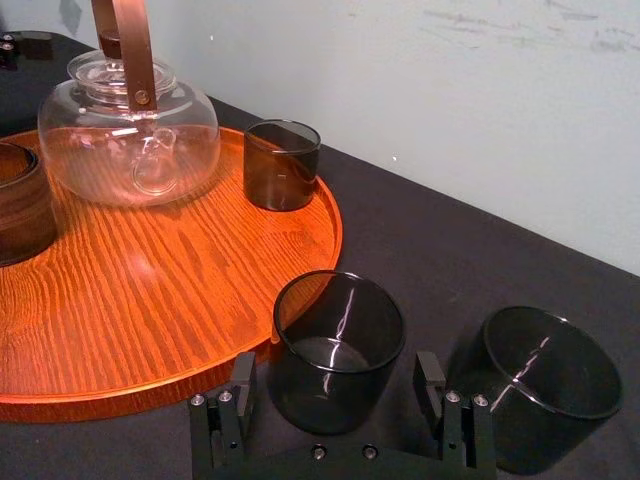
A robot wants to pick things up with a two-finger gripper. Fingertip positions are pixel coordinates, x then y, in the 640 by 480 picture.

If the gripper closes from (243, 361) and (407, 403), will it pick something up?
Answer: Yes

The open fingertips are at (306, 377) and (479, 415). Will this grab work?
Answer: No

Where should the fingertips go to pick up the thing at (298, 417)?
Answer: [[253, 330], [412, 372]]

